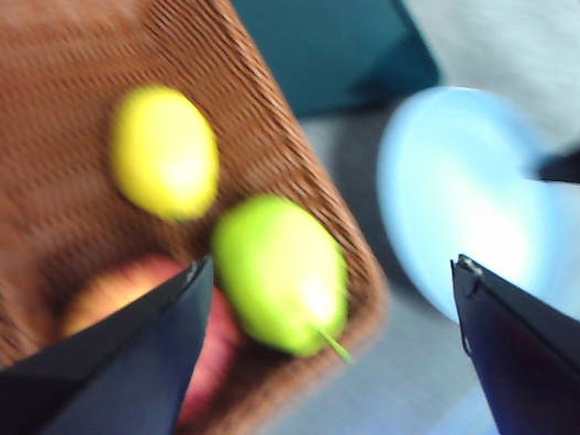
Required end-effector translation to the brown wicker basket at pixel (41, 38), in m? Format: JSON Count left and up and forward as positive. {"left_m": 0.186, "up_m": 0.039, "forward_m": 0.213}
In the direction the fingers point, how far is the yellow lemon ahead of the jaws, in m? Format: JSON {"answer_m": 0.150}
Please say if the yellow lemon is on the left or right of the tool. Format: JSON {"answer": "left"}
